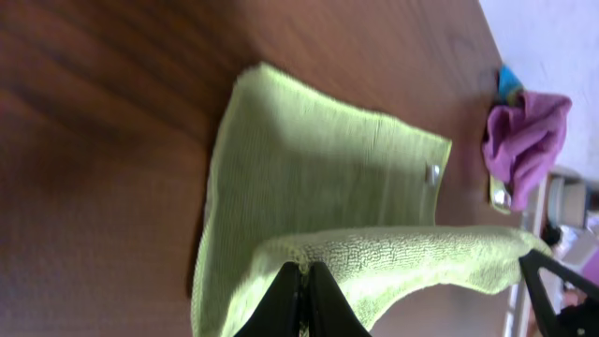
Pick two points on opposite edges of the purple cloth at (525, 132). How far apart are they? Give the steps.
True span ≈ 20.1 cm
Endpoints: (511, 204), (533, 92)
Span in the image = √((533 − 511)² + (204 − 92)²) = 114 px
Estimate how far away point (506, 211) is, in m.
0.563
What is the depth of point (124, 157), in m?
0.131
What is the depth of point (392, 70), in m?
0.284
